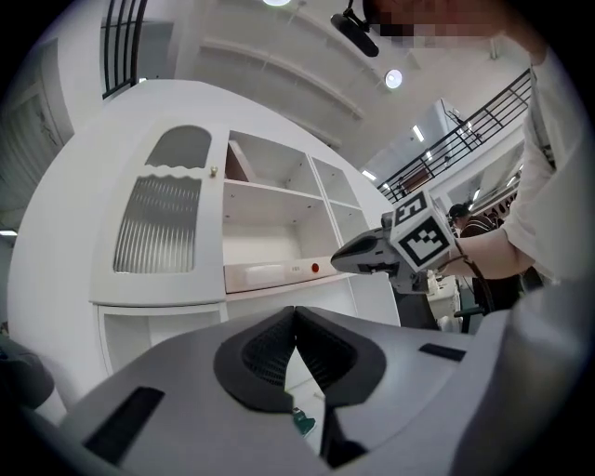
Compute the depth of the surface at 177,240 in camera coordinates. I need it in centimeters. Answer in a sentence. The range from the camera to the surface at 177,240 is 22.8 centimeters.
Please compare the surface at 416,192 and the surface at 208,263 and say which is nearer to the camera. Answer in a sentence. For the surface at 416,192 versus the surface at 208,263, closer to the camera is the surface at 416,192.
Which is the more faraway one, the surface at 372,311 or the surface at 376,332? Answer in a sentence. Between the surface at 372,311 and the surface at 376,332, the more distant from the lens is the surface at 372,311.
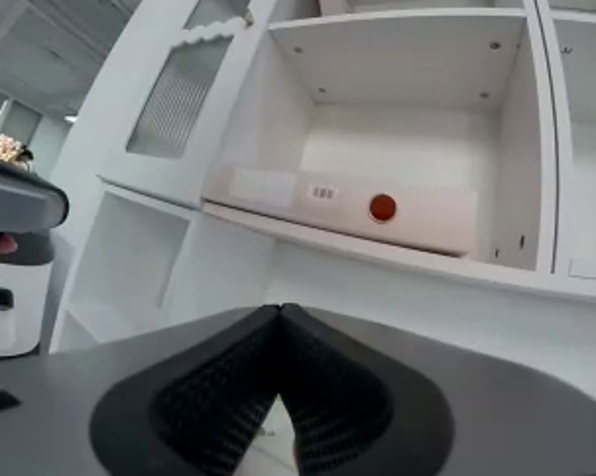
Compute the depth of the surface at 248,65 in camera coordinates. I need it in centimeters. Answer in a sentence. The range from the camera to the surface at 248,65 is 37.8 centimeters.
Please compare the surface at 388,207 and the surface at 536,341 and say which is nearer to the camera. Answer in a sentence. For the surface at 388,207 versus the surface at 536,341, closer to the camera is the surface at 388,207.
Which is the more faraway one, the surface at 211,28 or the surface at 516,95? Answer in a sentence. Between the surface at 211,28 and the surface at 516,95, the more distant from the lens is the surface at 211,28.
